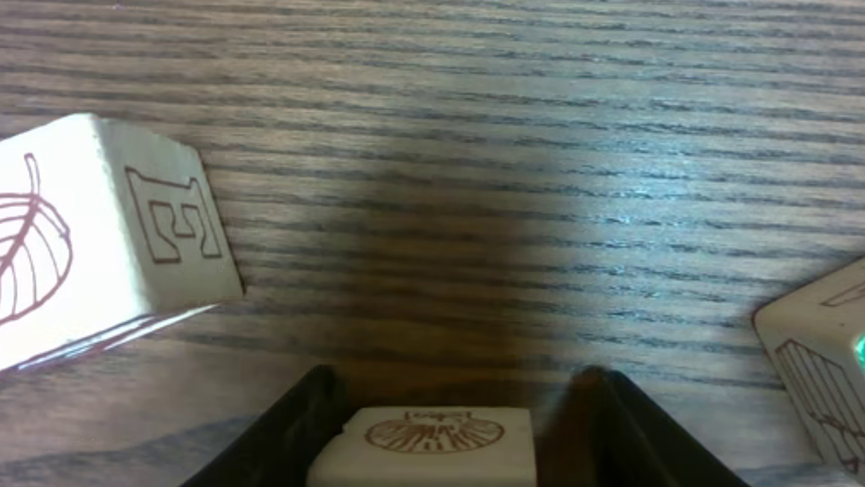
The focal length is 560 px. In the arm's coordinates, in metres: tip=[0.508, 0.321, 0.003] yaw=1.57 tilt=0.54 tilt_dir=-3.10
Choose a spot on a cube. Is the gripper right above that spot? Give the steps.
Cube: at (83, 253)
Spot straight below the gripper: (480, 398)
Error right in the image ≈ -0.053 m
Error up in the image ≈ 0.023 m
Image right, in the arm's axes = (cos(yaw), sin(yaw)) = (cos(1.57), sin(1.57)) = (0.001, 1.000)
Image up, in the arm's axes = (-sin(yaw), cos(yaw)) = (-1.000, 0.001)
Move = error right * image right + error up * image up = -0.053 * (0.001, 1.000) + 0.023 * (-1.000, 0.001) = (-0.023, -0.053) m
Target = tip + move = (0.508, 0.321) + (-0.023, -0.053) = (0.485, 0.268) m
Distance to move = sqrt((-0.023)^2 + (-0.053)^2) = 0.058 m
Lined up (within 0.02 m)? 0.058 >= 0.02, so no
